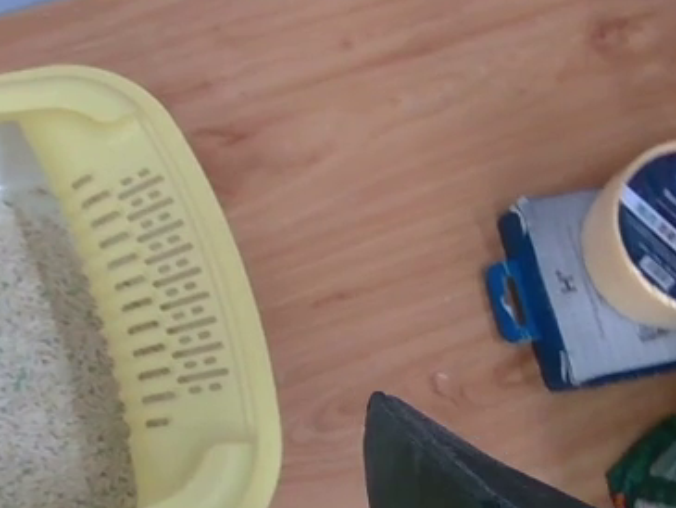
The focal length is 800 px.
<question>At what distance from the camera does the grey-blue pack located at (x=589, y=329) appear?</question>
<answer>20.0in.</answer>
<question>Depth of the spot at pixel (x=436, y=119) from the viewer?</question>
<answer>22.5in.</answer>
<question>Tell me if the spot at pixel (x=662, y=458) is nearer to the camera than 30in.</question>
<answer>Yes.</answer>
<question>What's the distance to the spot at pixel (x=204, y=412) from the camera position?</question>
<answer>14.9in.</answer>
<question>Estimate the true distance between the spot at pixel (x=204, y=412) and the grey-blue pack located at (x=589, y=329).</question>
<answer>9.8in.</answer>
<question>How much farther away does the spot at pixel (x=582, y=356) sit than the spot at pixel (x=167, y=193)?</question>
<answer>3.7in.</answer>
